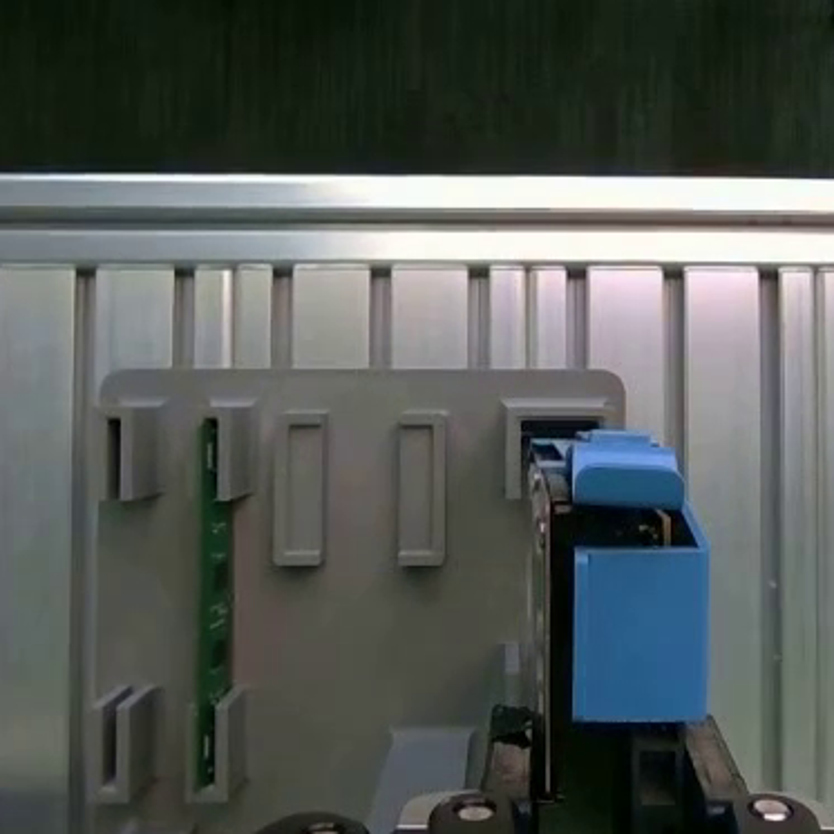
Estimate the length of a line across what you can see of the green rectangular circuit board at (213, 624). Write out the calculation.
Real span ≈ 13.3 cm
Endpoints: (213, 421), (213, 781)
Span in the image = 781 - 421 = 360 px
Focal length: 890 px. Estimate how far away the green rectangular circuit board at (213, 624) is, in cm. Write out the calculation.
Depth = focal length * real span / span in the image = 890 * 13.3 / 360 = 32.9 cm
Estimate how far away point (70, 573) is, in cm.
34.9
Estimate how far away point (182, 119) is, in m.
1.170
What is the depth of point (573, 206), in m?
0.359
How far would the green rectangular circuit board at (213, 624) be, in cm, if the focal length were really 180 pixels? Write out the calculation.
Depth = focal length * real span / span in the image = 180 * 13.3 / 360 = 6.7 cm
